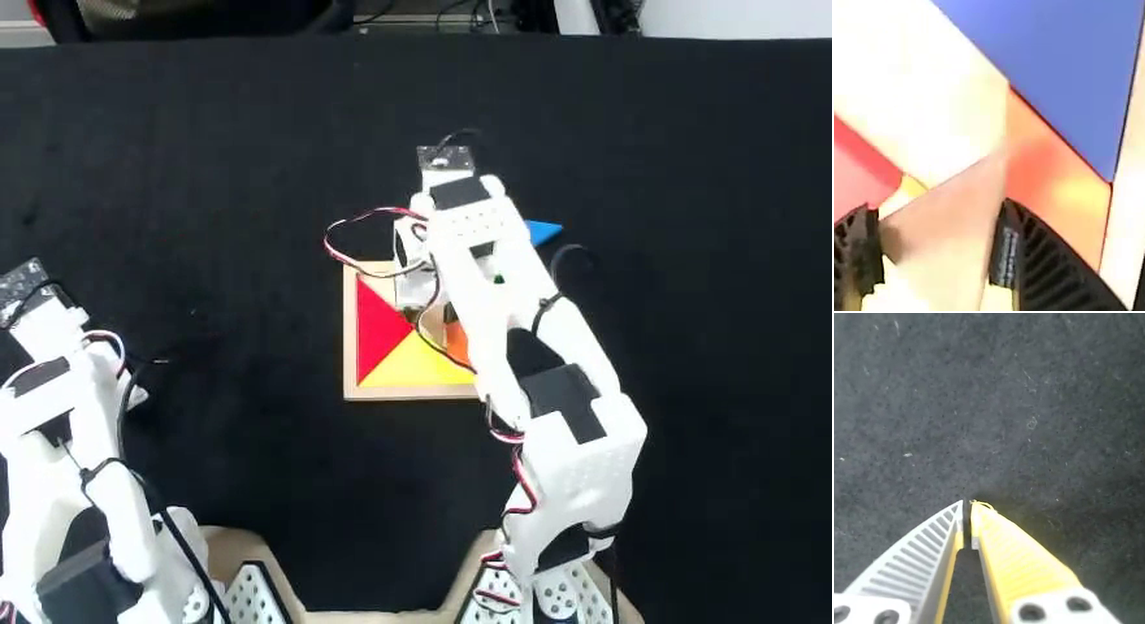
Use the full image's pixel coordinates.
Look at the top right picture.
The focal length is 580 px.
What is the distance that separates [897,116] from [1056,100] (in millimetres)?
38

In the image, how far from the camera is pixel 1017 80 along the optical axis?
13.0cm

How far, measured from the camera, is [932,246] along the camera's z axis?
12.1 cm

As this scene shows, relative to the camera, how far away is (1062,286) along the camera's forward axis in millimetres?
103

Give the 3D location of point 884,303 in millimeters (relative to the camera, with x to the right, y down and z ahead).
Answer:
(-29, 42, 162)

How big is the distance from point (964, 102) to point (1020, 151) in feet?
0.058

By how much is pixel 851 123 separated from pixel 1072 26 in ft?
0.186

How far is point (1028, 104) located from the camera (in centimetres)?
13.3

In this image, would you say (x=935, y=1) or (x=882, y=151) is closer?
(x=935, y=1)

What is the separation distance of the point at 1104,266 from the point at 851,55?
0.273ft

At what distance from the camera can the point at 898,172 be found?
14.2cm

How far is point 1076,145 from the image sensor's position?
0.137 meters

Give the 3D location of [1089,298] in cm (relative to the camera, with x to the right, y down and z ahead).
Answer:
(1.7, 2.5, 10.2)

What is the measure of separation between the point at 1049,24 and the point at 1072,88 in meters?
0.016

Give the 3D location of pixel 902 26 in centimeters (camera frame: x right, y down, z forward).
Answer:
(-1.9, -2.8, 12.7)

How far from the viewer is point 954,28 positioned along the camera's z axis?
0.416ft

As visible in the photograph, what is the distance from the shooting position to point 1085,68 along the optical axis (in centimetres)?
12.8

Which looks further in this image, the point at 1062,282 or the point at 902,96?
the point at 902,96

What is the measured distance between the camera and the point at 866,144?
0.140m

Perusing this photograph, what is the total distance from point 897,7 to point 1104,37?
45 mm
